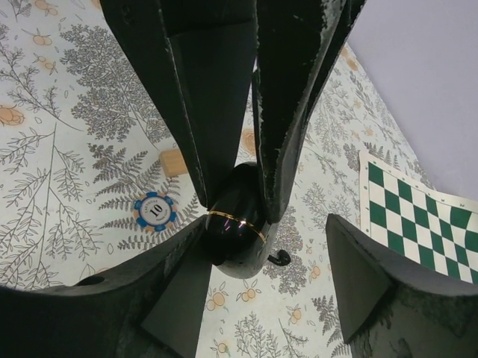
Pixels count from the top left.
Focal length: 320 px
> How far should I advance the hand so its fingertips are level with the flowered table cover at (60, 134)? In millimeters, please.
Approx. 139 millimeters
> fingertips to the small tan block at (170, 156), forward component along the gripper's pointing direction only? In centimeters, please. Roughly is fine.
Approx. 15 centimeters
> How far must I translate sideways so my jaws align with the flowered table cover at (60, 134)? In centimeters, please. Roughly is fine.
Left 19 centimeters
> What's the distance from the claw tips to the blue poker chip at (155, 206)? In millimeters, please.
Approx. 198 millimeters
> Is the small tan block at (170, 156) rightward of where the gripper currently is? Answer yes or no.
No
